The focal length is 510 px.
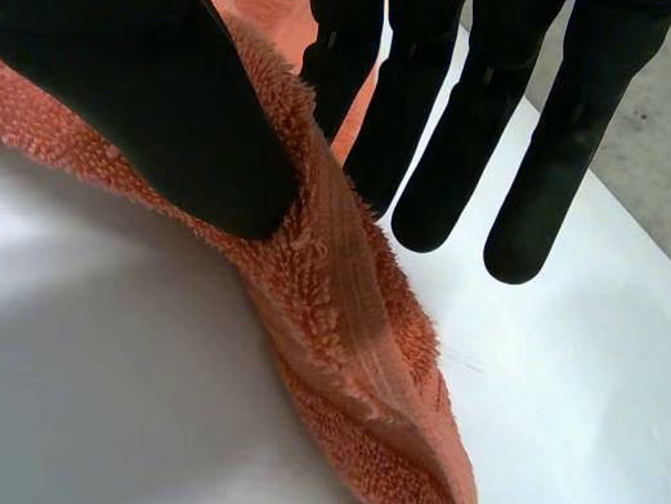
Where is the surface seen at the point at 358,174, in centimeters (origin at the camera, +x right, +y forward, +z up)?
(0.6, 13.6, 2.1)

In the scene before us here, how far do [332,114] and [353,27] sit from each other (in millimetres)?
22

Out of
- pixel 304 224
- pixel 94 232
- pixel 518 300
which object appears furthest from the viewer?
pixel 518 300

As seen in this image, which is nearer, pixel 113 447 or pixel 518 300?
pixel 113 447

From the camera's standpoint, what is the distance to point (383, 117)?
13.4 centimetres

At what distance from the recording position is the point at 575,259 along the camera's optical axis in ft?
1.173

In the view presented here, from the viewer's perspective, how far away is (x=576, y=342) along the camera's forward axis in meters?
0.278

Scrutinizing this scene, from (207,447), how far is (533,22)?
0.127m

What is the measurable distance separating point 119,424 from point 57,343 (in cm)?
2.5

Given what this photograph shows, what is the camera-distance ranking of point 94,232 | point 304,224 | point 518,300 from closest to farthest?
1. point 304,224
2. point 94,232
3. point 518,300

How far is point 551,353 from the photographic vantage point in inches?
10.03

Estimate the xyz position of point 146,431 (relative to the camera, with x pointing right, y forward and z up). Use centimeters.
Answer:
(-4.5, 12.1, -4.3)

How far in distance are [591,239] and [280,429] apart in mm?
363

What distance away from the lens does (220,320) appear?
0.148m

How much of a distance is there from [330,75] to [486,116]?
0.041 m

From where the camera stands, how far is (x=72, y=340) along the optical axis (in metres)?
0.125

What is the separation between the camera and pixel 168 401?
12.8 cm

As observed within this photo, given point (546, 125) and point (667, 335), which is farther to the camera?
point (667, 335)

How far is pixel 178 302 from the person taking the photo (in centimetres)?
14.5

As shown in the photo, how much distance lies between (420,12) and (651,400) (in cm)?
27.9

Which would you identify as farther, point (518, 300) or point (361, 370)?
point (518, 300)

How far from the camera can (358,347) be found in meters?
0.103

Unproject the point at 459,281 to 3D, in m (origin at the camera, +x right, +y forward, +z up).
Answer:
(0.061, 0.247, -0.015)
